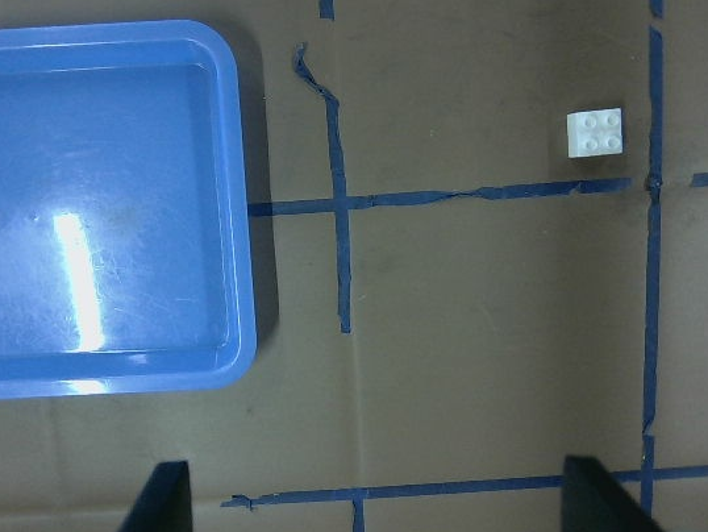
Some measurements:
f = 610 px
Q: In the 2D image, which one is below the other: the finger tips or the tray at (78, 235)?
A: the finger tips
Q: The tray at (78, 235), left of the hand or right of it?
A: left
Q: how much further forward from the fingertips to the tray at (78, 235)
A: 0.312 metres
